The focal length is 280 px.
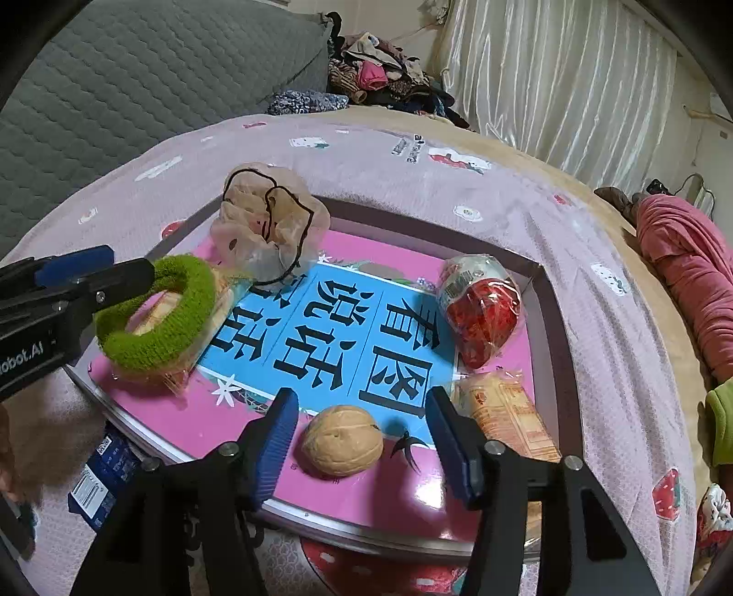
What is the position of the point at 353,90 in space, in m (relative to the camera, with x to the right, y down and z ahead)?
(-0.055, -1.189, 1.094)

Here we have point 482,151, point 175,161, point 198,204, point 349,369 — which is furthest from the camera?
point 482,151

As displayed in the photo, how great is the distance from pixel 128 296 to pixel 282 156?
345mm

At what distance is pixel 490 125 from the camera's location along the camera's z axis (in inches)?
62.56

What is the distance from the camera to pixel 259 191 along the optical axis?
0.628ft

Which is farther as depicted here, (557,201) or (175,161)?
(557,201)

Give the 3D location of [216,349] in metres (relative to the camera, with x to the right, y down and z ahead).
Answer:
(-0.089, 0.017, 0.153)

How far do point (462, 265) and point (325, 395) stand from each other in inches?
4.35

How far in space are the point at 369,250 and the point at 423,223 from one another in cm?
5.2

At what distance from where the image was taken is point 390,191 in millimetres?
300

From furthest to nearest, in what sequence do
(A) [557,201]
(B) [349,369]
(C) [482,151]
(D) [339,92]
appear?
(D) [339,92]
(C) [482,151]
(A) [557,201]
(B) [349,369]

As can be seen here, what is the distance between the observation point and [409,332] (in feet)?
0.593

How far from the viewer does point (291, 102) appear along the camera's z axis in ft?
2.566

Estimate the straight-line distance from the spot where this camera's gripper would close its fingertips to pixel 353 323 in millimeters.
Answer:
61

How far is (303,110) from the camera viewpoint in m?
0.799

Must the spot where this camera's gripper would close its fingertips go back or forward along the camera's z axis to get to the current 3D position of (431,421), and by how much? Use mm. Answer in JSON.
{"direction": "back", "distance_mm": 18}

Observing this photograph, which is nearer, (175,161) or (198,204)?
(198,204)

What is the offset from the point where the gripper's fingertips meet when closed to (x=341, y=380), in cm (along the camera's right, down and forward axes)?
(-1.4, -0.4, 2.3)

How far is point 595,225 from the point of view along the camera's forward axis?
0.419 m

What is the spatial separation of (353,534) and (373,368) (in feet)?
0.301

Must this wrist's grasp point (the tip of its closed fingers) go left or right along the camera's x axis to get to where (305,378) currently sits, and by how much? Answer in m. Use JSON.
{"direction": "left", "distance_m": 0.033}

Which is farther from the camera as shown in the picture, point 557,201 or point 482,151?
point 482,151

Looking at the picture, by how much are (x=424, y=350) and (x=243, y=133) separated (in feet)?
1.870

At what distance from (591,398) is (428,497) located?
0.151m

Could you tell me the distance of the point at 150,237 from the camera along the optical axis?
0.694ft

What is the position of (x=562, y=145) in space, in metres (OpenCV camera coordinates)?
(1.640, -1.449, 1.541)

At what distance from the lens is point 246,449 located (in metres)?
0.074
